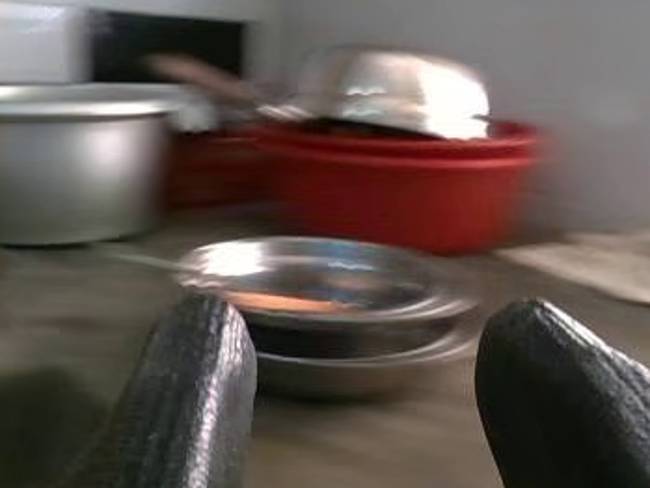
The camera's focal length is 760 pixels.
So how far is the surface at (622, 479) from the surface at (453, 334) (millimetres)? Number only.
351

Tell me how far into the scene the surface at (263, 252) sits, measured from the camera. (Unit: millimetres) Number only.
492

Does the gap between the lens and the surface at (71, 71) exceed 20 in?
Yes.

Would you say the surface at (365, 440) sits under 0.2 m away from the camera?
No.

